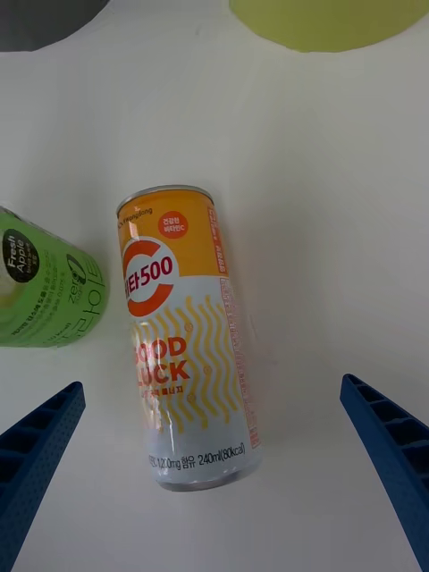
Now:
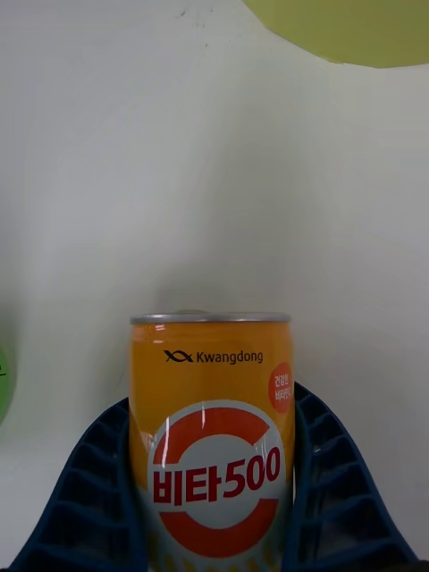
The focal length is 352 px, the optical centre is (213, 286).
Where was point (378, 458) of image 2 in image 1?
[347, 310]
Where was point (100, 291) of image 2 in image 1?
hidden
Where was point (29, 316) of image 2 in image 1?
[102, 238]
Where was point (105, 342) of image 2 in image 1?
hidden
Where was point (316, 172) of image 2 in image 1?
[294, 125]
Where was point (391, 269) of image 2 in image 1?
[350, 184]
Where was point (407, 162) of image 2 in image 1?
[357, 112]
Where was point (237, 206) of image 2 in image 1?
[240, 153]
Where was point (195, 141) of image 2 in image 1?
[209, 113]
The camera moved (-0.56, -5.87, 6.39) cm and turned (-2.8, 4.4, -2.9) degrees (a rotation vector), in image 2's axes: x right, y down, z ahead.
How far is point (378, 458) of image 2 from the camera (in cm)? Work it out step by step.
Same point in image 1: (347, 310)
Lens distortion: small
Without the rotation = (347, 310) rotated by (2.8, -4.4, 2.9) degrees = (316, 298)
Disparity in y = 298 - 458 = -160 px
Pixels from centre = 298 - 286 = 12 px
Depth = (focal length × move down - pixels from centre × move ahead) / disparity = (352 × (-5.87) - 12 × 6.39) / (-160) = (-2066.24 - 76.68) / (-160) = -2142.92 / (-160) = 13.4 cm
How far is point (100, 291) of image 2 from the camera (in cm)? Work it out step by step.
Same point in image 1: hidden, so can't triangulate
Depth ≈ 15.0 cm
